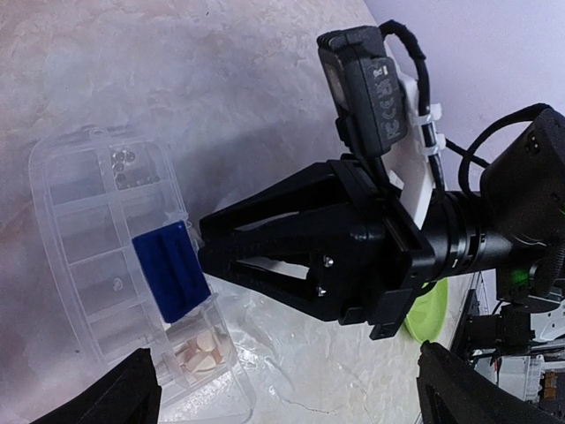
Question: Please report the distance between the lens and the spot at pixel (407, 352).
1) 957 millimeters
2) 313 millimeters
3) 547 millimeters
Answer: 2)

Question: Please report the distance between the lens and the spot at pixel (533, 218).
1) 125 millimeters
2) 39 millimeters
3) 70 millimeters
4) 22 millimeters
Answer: 1)

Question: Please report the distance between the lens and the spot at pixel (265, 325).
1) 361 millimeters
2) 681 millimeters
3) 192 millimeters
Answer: 3)

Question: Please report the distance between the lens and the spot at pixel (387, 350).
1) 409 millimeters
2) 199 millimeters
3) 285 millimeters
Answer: 3)

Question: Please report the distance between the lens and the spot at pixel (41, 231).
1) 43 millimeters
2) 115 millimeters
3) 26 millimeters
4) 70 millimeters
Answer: 2)

